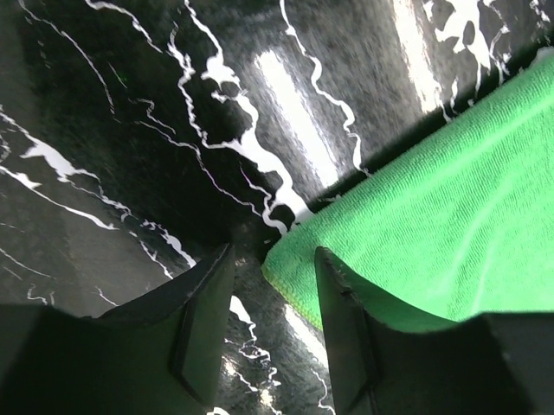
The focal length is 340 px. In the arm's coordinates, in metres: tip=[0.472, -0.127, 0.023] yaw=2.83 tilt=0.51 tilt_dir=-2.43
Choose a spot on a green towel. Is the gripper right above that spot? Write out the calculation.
Green towel: pixel (448, 228)
Where the gripper would land: (272, 250)
Offset right in the picture ≈ 0.087 m
Offset up in the picture ≈ 0.004 m
Picture right, in the arm's axes = (cos(yaw), sin(yaw)) = (cos(2.83), sin(2.83)) = (-0.952, 0.307)
Picture up, in the arm's axes = (-sin(yaw), cos(yaw)) = (-0.307, -0.952)
Move = offset right · picture right + offset up · picture up = 0.087 · (-0.952, 0.307) + 0.004 · (-0.307, -0.952) = (-0.084, 0.023) m
Goal = tip + move = (0.472, -0.127) + (-0.084, 0.023) = (0.388, -0.104) m
Distance to move = √((-0.084)² + 0.023²) = 0.087 m
Lined up (within 0.02 m)? 0.087 ≥ 0.02, so no
